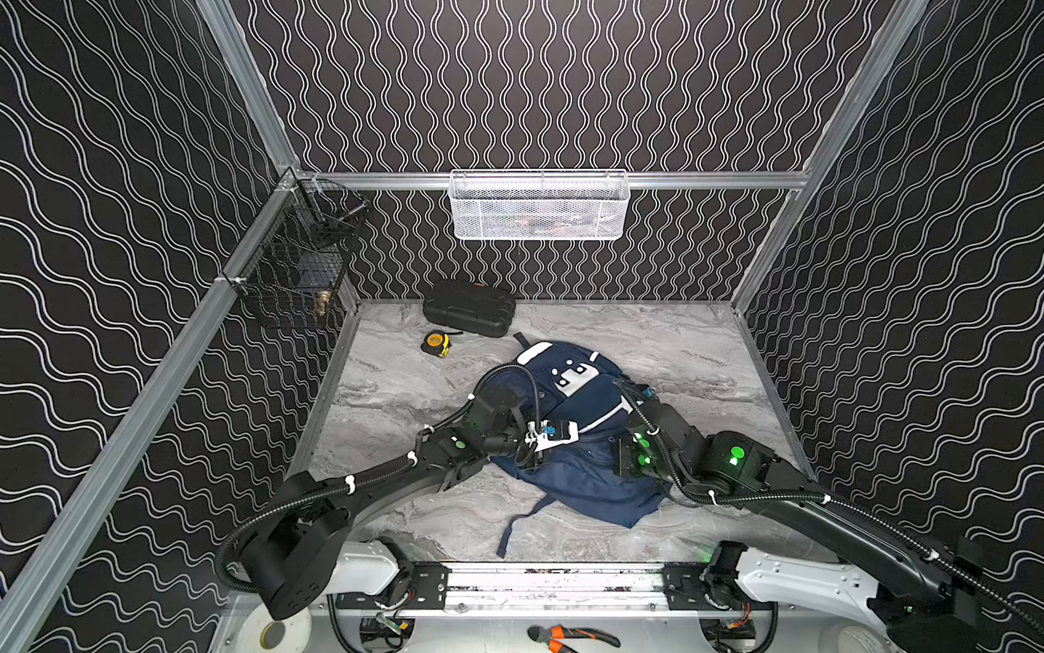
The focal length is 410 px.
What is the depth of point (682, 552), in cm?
80.5
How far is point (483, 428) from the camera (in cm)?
63.4
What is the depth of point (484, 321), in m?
1.099
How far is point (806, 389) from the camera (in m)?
0.966
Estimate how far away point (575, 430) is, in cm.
66.7
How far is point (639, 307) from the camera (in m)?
1.223
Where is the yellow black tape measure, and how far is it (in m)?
(438, 343), 1.089 m
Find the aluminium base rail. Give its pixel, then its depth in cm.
(689, 587), 75.3 cm
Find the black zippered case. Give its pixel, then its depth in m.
(488, 309), 1.126 m
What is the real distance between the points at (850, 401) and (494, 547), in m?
0.772
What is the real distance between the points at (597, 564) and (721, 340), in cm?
70.1
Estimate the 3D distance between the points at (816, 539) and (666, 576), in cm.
37.8
